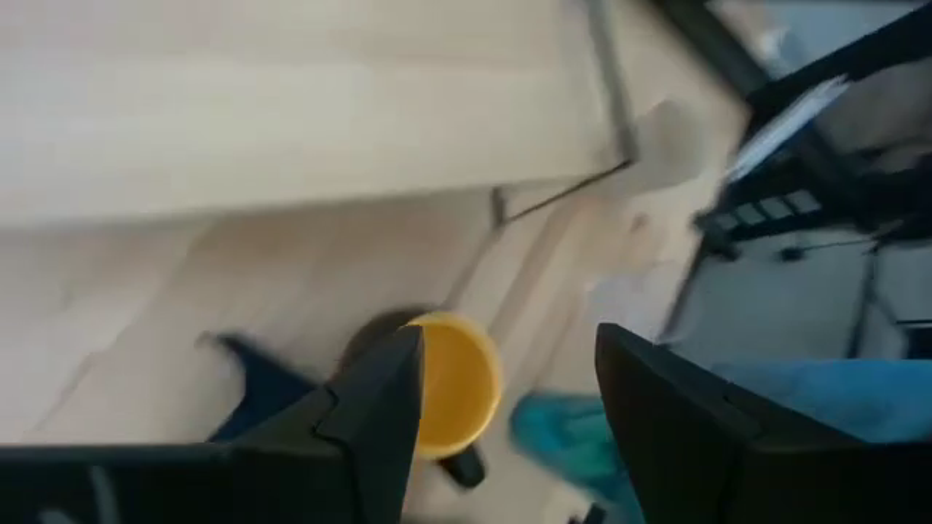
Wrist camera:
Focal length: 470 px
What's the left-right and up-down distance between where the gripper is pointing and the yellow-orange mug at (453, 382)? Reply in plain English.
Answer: Jog 0.9 inches left and 5.1 inches down.
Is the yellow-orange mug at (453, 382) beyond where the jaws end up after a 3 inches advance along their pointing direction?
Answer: yes
